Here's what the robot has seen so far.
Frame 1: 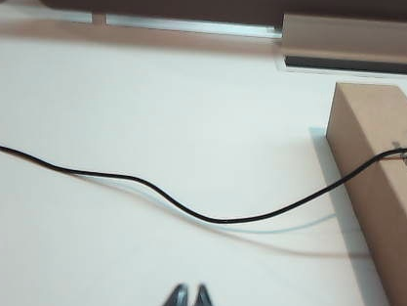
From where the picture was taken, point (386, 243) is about 305 millimetres away.
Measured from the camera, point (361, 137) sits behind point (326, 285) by 55 millimetres.
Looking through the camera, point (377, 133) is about 360 millimetres away.
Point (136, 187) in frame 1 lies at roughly 394 millimetres from the camera.
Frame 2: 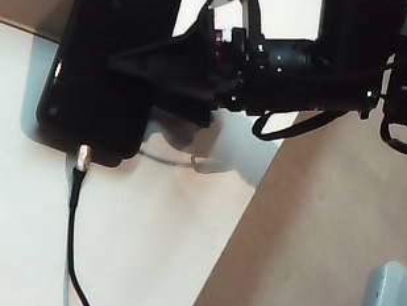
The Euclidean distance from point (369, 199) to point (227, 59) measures 1738 millimetres.
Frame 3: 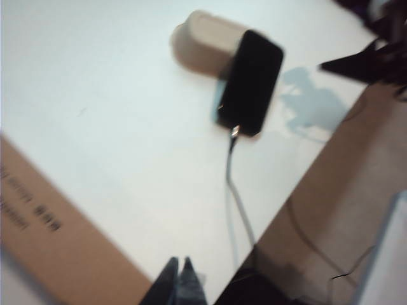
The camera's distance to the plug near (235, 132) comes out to 451 millimetres.
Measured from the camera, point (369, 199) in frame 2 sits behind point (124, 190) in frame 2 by 1599 millimetres.
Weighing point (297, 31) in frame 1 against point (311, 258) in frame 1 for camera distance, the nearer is point (311, 258) in frame 1.
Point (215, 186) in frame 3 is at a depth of 414 millimetres.
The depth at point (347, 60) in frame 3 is 426 millimetres.
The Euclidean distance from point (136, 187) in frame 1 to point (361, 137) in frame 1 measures 198 millimetres.
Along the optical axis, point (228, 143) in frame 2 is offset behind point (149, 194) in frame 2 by 85 millimetres.
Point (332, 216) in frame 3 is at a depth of 1403 millimetres.
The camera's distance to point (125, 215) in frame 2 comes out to 444 millimetres.
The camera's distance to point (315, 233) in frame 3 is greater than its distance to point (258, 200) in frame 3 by 904 millimetres.
